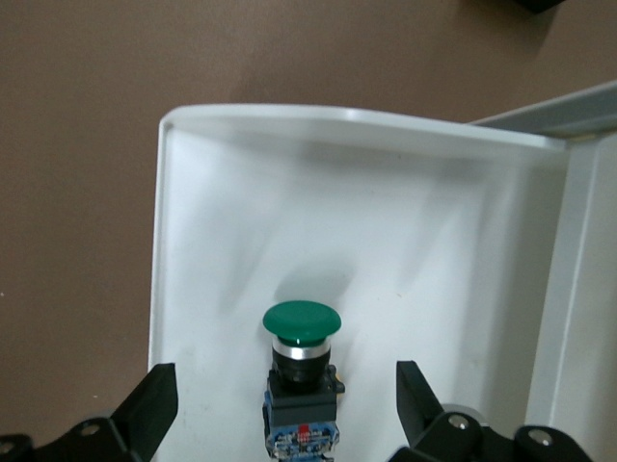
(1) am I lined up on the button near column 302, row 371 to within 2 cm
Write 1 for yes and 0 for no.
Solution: 1
